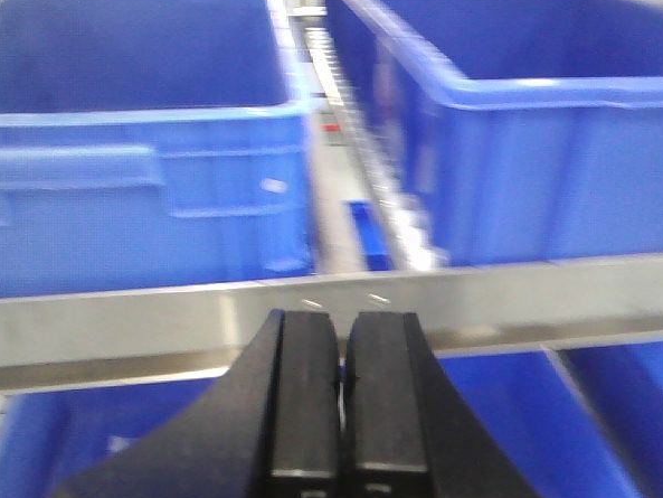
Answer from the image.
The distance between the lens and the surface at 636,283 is 19.7 inches.
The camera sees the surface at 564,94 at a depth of 14.8 inches.
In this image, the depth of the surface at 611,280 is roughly 19.4 inches.
